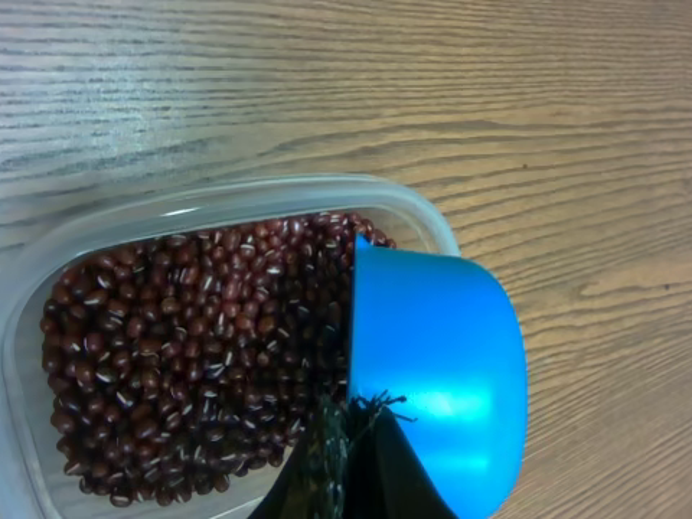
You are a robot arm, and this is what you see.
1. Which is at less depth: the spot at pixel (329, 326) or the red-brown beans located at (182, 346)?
The red-brown beans located at (182, 346) is closest.
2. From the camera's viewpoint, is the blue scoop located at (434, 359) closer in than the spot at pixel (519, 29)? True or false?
true
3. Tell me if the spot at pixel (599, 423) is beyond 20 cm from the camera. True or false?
true
